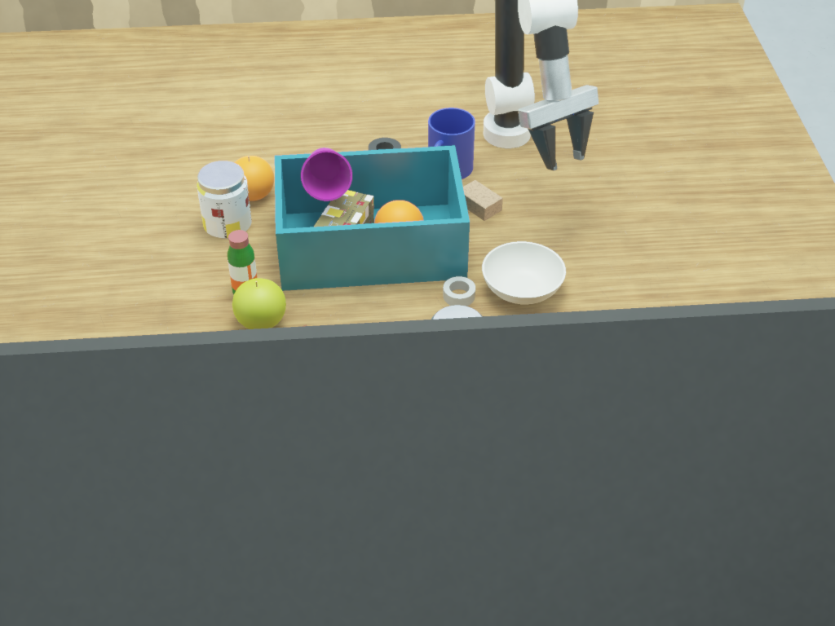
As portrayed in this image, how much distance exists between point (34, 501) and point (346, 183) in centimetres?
69.7

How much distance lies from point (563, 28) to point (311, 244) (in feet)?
1.655

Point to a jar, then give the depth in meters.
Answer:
(223, 198), 1.955 meters

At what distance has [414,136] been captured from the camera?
2.228 meters

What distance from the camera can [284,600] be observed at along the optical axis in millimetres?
1750

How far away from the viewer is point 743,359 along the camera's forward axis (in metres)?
1.464

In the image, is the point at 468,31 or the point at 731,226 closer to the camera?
the point at 731,226

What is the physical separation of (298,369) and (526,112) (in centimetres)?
64.0

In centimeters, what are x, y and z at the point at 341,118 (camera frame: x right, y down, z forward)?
(-14.4, -36.7, 226.9)

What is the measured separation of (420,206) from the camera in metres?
2.077

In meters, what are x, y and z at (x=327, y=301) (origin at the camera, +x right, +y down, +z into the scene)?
(-0.143, -0.019, 1.911)

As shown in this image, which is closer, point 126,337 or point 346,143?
point 126,337

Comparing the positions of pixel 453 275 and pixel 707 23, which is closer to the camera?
pixel 453 275

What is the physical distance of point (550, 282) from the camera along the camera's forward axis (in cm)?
192.6

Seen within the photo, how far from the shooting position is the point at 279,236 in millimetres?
1849

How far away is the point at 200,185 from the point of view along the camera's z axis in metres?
1.960

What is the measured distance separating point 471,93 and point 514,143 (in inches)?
7.71

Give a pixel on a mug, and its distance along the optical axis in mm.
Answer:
[454,134], 2063 mm

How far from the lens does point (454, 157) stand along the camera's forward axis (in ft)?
6.507
